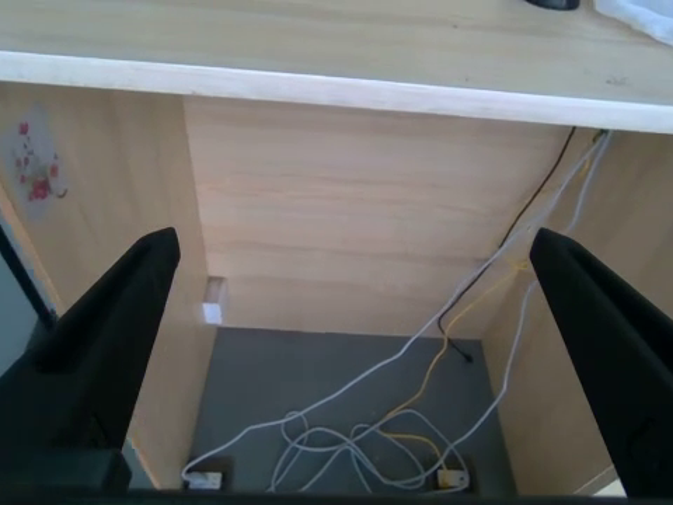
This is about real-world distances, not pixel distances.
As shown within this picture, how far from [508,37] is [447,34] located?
4.8 centimetres

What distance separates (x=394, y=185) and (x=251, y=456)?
0.665m

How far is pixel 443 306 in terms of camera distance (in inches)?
46.24

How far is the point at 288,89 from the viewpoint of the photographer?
0.285m

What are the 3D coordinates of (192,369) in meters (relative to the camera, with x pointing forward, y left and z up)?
(0.987, 0.305, -0.251)

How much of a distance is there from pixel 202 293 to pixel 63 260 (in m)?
0.575

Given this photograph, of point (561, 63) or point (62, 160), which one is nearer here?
point (561, 63)

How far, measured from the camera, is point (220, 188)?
0.914 metres

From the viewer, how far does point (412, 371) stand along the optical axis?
1187 mm

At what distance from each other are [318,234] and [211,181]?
249mm

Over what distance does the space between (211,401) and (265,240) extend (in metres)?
0.418

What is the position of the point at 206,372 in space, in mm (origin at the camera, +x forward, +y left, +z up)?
(1141, 317, -298)

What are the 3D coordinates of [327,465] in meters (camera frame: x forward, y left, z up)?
(1.031, 0.019, -0.474)

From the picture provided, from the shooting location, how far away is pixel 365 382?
3.808ft

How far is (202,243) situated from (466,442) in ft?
2.466

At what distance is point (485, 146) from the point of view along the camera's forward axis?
861 millimetres

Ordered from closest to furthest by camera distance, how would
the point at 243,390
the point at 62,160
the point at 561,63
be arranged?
the point at 561,63
the point at 62,160
the point at 243,390

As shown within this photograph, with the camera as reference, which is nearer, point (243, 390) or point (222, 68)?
point (222, 68)

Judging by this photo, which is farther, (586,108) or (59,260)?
(59,260)

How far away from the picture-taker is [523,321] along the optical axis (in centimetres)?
104.9

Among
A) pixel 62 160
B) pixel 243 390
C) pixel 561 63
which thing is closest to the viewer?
pixel 561 63

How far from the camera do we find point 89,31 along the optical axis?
0.997 feet

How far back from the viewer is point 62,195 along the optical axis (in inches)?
17.38
